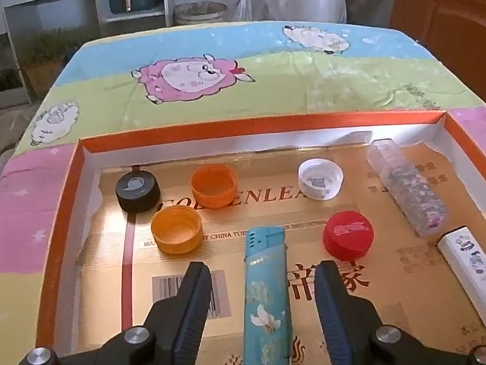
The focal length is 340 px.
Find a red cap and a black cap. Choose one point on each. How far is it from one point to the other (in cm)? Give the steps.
Red cap: at (348, 234), depth ~ 18.7 cm
Black cap: at (138, 192), depth ~ 20.6 cm
Difference across the image ~ 13.2 cm
Depth difference = 20.6 - 18.7 = 1.9 cm
Distance = sqrt(difference across the image**2 + depth difference**2) = sqrt(13.2**2 + 1.9**2) = 13.3 cm
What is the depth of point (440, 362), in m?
0.07
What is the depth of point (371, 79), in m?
0.36
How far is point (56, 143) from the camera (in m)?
0.26
